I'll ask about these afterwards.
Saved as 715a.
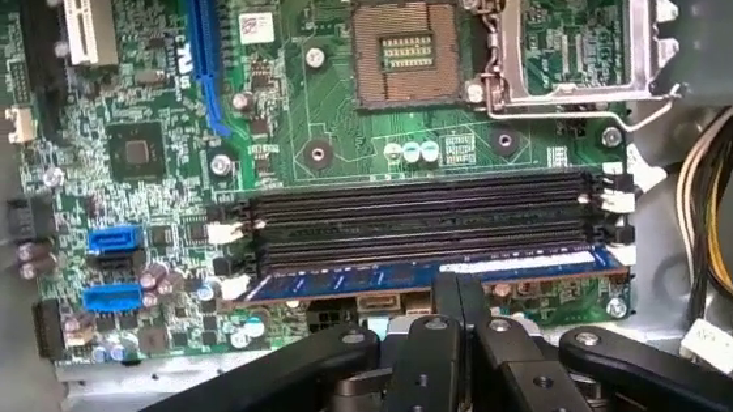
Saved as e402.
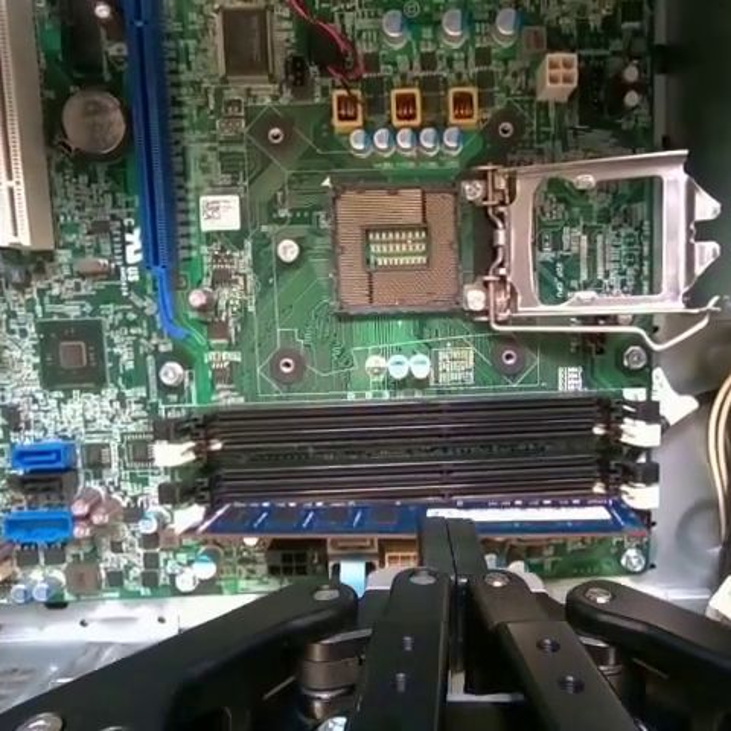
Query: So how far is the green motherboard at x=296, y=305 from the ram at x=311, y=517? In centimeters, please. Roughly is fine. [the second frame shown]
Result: 7 cm
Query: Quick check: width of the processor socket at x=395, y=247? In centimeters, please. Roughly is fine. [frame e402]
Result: 4 cm
